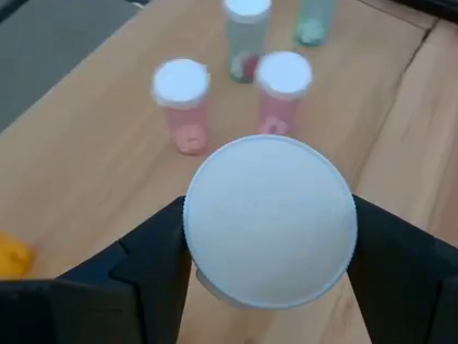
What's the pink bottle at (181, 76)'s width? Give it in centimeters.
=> 2.2 cm
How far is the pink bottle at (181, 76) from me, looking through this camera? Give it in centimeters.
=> 17.4 cm
